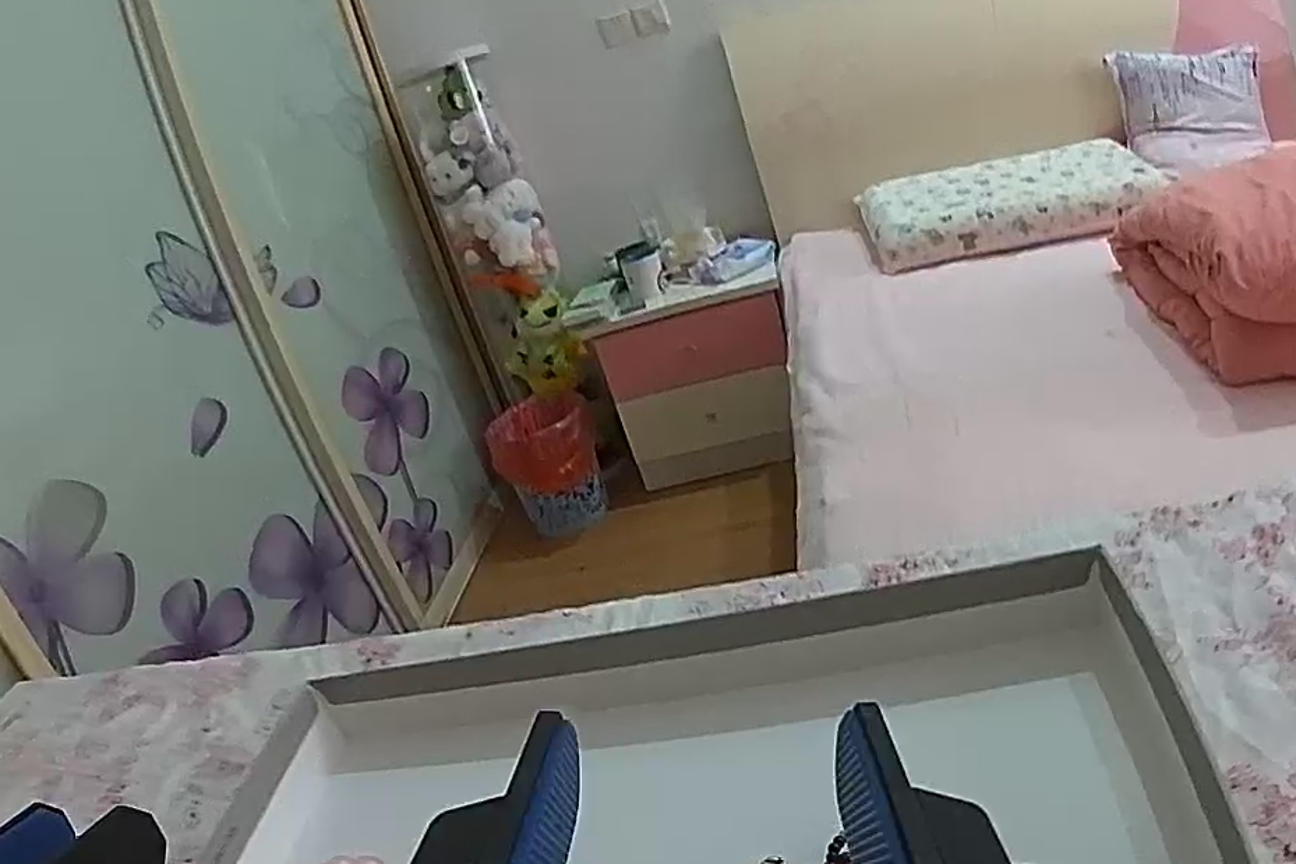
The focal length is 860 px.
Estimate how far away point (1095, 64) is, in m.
1.792
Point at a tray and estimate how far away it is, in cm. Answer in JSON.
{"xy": [1024, 690], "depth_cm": 28.1}
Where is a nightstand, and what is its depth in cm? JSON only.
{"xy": [698, 362], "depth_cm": 200.5}
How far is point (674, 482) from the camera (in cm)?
218.0
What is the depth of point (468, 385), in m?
2.305
